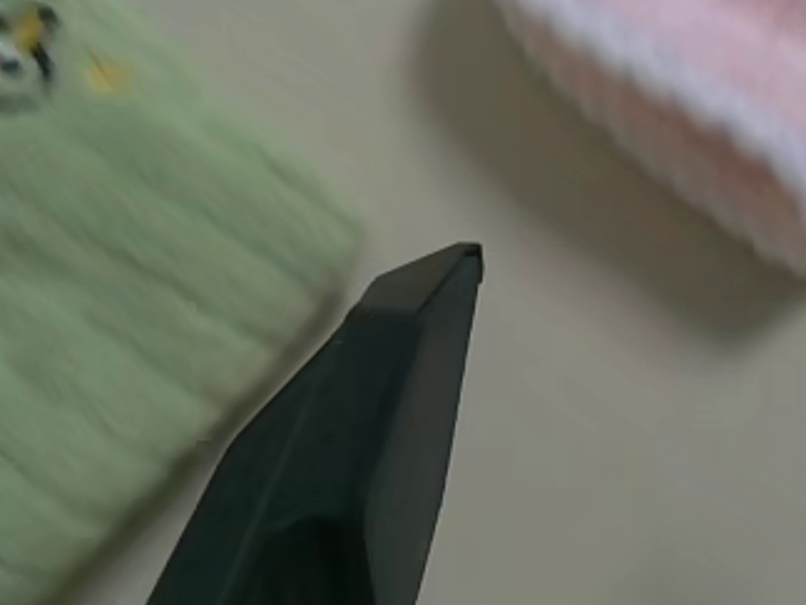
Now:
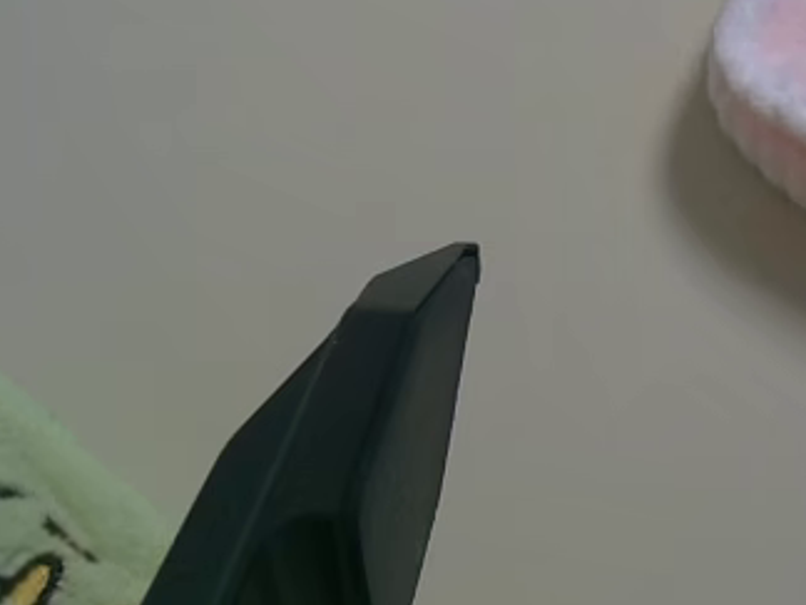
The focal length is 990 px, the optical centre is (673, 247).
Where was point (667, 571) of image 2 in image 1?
hidden
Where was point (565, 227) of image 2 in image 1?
[299, 94]
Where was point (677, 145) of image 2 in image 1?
[436, 10]
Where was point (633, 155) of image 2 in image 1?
[385, 17]
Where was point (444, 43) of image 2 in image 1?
out of view
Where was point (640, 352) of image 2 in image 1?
[361, 241]
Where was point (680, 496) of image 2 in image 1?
hidden
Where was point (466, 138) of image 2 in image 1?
out of view
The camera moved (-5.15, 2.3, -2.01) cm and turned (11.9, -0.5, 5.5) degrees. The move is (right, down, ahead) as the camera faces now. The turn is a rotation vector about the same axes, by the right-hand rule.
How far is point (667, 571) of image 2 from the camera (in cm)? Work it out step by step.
Same point in image 1: hidden, so can't triangulate
Depth ≈ 19.4 cm
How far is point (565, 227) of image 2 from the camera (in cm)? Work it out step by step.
Same point in image 1: (299, 94)
Lens distortion: small
With the camera's turn undone = (299, 94) rotated by (-11.9, 0.5, -5.5) degrees = (308, 336)
Shift in x = 308 − 565 = -257 px
Pixels from centre = 308 − 673 = -365 px
Depth = (focal length × move right − pixels from centre × move ahead) / shift = (990 × (-5.15) − (-365) × (-2.01)) / (-257) = (-5098.5 − 733.65) / (-257) = -5832.15 / (-257) = 22.7 cm
